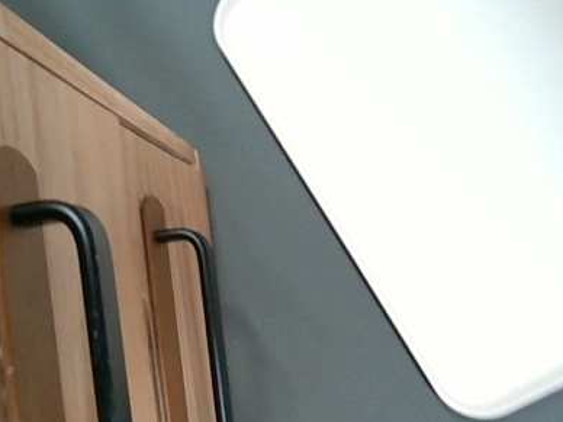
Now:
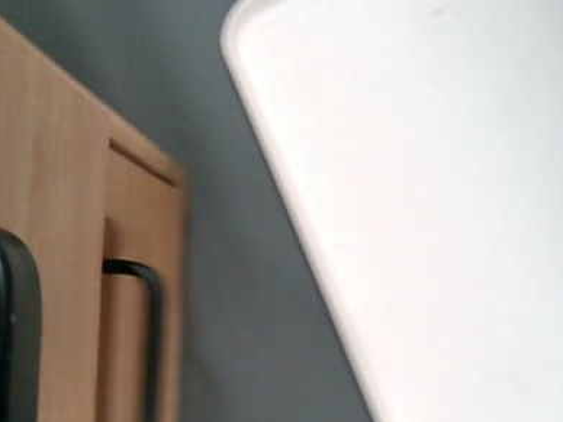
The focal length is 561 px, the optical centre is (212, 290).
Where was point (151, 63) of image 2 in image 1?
[154, 61]
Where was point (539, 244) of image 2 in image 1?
[516, 162]
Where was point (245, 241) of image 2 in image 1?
[263, 203]
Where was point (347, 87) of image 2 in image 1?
[330, 54]
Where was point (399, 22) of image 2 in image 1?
out of view
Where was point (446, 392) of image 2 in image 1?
[456, 301]
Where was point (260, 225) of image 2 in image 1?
[274, 187]
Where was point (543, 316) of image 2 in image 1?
[529, 223]
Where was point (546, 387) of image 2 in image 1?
[541, 283]
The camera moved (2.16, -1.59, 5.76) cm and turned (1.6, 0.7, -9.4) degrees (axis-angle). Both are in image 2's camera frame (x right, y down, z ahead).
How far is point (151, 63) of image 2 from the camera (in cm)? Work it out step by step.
Same point in image 1: (154, 61)
Lens distortion: small
With the camera's turn undone = (154, 61) rotated by (-1.6, -0.7, 9.4) degrees = (184, 72)
Parallax in x = 184 - 151 = 33 px
Pixels from centre = 184 - 212 = -28 px
Depth = (focal length * move right - pixels from centre * move ahead) / parallax = (561 * 2.16 - (-28) * 5.76) / 33 = (1211.76 - (-161.28)) / 33 = 1373.04 / 33 = 41.6 cm
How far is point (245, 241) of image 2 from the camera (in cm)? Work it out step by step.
Same point in image 1: (263, 203)
Lens distortion: small
With the camera's turn undone = (263, 203) rotated by (-1.6, -0.7, 9.4) degrees = (268, 228)
Parallax in x = 268 - 245 = 23 px
Pixels from centre = 268 - 212 = 56 px
Depth = (focal length * move right - pixels from centre * move ahead) / parallax = (561 * 2.16 - 56 * 5.76) / 23 = (1211.76 - 322.56) / 23 = 889.2 / 23 = 38.7 cm
